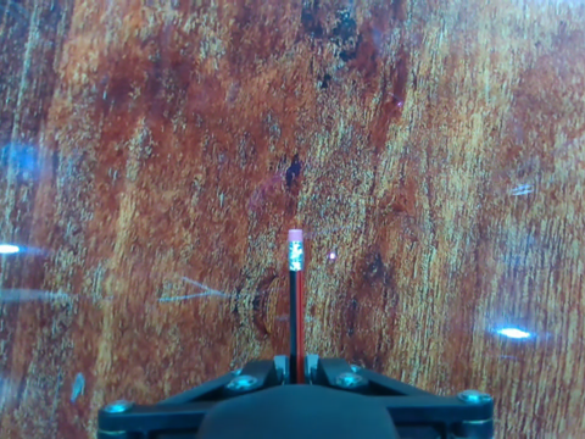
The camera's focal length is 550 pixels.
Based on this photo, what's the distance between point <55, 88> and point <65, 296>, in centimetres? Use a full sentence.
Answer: Point <55, 88> and point <65, 296> are 12 cm apart.
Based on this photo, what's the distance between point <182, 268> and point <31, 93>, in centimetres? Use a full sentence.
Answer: Point <182, 268> and point <31, 93> are 13 cm apart.
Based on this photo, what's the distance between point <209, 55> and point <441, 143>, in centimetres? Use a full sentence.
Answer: Point <209, 55> and point <441, 143> are 14 cm apart.
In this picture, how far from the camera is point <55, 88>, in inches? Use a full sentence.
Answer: Point <55, 88> lies at roughly 12 in from the camera.
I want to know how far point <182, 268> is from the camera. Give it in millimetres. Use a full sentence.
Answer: Point <182, 268> lies at roughly 311 mm from the camera.
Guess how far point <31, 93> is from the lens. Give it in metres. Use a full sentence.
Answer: Point <31, 93> sits 0.32 m from the camera.
